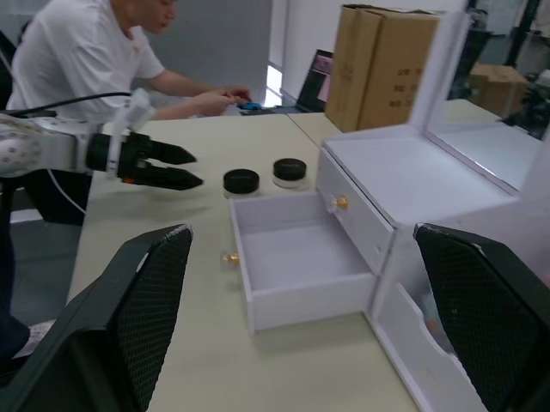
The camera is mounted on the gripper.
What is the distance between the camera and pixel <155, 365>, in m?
0.07m.
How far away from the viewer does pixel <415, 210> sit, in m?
0.26m.
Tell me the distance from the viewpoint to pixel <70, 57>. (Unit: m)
0.80m.
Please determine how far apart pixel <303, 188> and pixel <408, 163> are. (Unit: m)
0.20m.
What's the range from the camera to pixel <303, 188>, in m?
0.52m.
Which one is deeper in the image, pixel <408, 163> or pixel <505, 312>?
Pixel <408, 163>.
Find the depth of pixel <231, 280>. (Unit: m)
0.35m.
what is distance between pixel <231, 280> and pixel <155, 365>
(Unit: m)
0.28m.
